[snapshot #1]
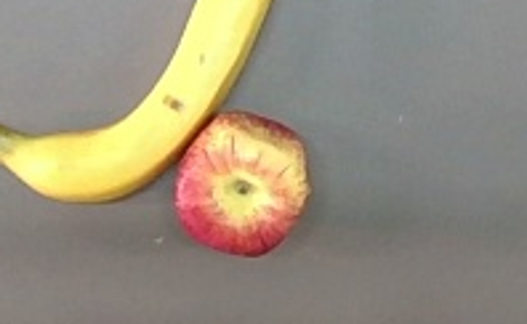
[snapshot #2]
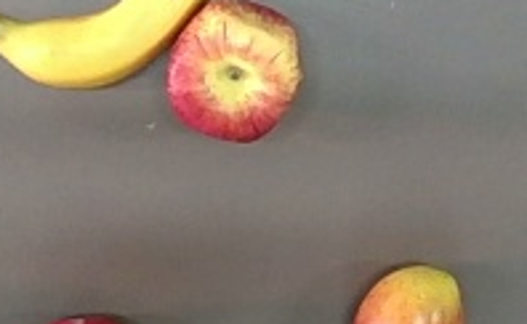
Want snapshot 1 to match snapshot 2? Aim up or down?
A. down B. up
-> A. down
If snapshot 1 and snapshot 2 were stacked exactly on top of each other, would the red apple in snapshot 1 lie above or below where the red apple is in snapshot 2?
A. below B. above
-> A. below
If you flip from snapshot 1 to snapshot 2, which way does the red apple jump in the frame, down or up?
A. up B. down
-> A. up
